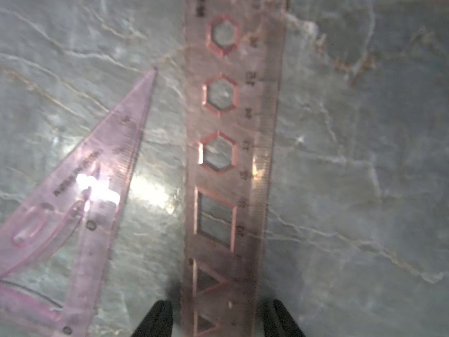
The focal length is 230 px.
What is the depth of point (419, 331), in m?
0.098
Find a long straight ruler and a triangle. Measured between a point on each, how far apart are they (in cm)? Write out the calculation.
Long straight ruler: at (233, 15), depth ≈ 7.3 cm
Triangle: at (76, 202), depth ≈ 9.2 cm
Offset across the image ≈ 8.4 cm
Depth offset = 9.2 - 7.3 = 1.9 cm
Straight-line distance = √(offset across the image² + depth offset²) = √(8.4² + 1.9²) = 8.6 cm
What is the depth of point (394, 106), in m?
0.077
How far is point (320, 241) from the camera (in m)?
0.090
